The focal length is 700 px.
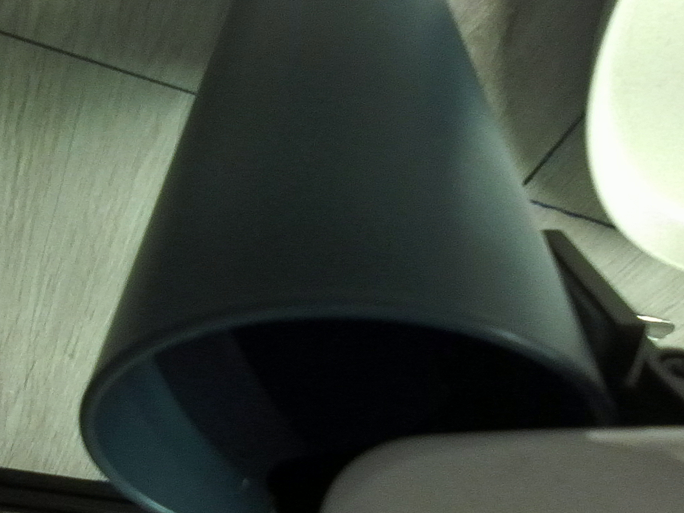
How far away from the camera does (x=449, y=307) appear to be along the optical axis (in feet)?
0.277

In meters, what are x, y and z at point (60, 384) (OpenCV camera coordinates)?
(-0.152, 0.070, 0.357)

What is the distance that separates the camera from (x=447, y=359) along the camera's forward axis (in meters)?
0.138

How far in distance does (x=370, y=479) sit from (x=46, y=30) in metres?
0.204

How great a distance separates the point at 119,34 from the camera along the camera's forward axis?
0.230 m

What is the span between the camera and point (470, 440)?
84 mm

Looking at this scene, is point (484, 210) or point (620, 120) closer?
point (484, 210)

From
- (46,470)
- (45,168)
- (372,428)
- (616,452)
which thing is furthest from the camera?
(46,470)

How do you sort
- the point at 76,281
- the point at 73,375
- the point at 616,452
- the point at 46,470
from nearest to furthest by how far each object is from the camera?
1. the point at 616,452
2. the point at 76,281
3. the point at 73,375
4. the point at 46,470

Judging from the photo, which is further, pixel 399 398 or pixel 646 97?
pixel 646 97

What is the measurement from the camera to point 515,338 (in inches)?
3.38

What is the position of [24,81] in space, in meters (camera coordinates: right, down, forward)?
(-0.112, -0.062, 0.234)

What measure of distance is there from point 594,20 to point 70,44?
181 millimetres

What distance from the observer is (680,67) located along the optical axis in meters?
0.275

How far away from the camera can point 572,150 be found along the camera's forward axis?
30.0 cm

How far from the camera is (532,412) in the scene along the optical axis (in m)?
0.111

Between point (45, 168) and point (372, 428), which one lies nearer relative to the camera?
point (372, 428)

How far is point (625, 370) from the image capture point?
12.8cm

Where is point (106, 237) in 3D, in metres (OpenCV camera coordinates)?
(-0.102, -0.009, 0.290)

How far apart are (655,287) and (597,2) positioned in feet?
0.548

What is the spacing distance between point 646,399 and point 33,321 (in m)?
0.279

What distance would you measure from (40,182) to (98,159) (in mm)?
27
